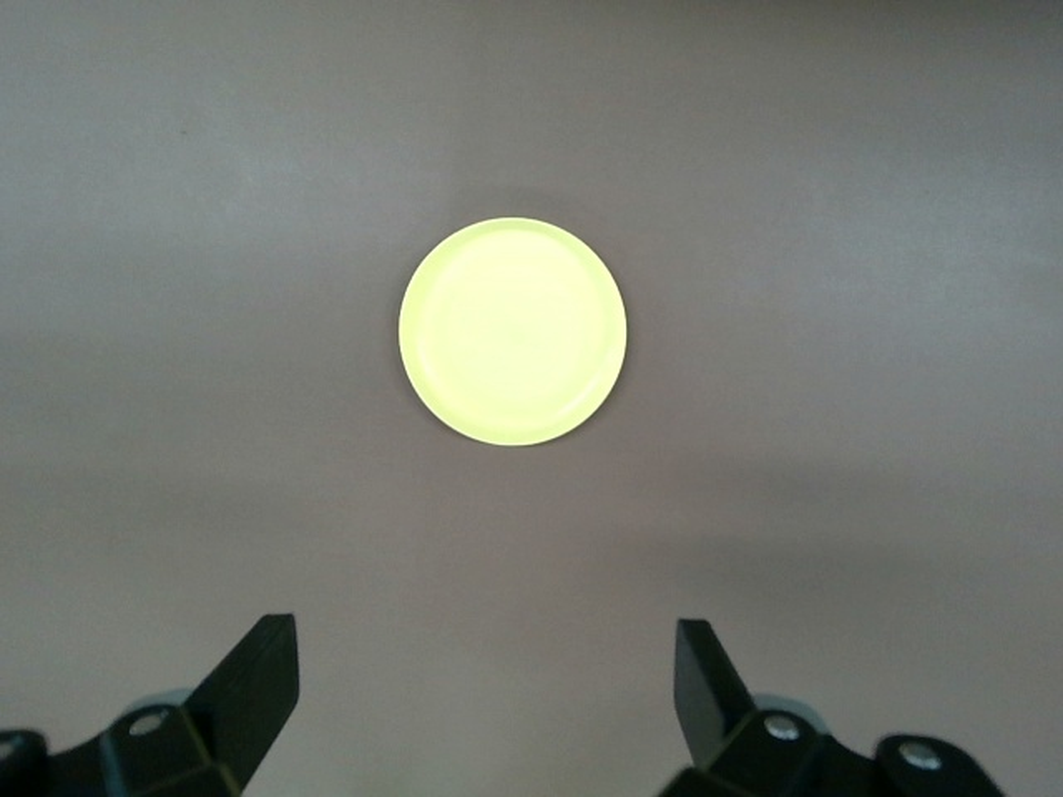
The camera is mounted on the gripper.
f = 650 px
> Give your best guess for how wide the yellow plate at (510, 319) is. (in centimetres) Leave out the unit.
18.5
